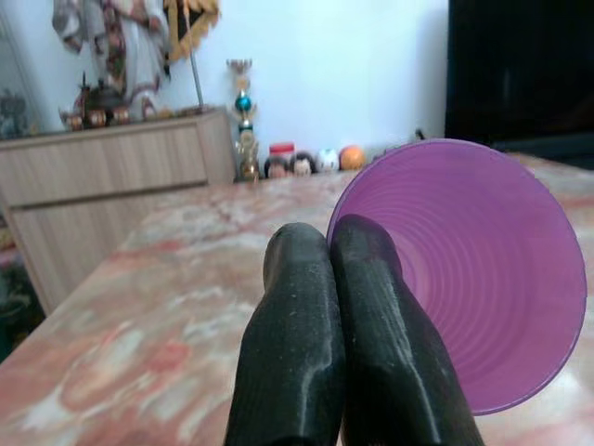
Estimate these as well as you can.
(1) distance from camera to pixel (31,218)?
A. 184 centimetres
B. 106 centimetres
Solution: B
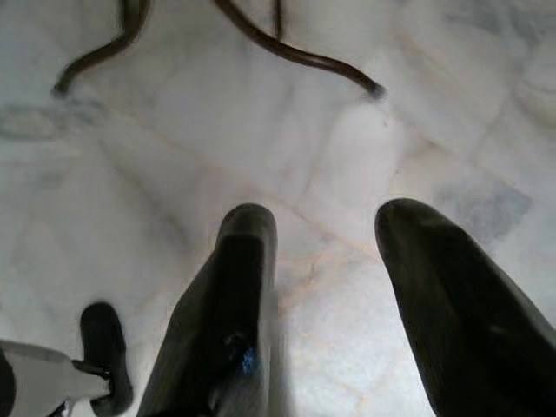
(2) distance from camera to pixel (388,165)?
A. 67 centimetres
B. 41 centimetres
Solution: A
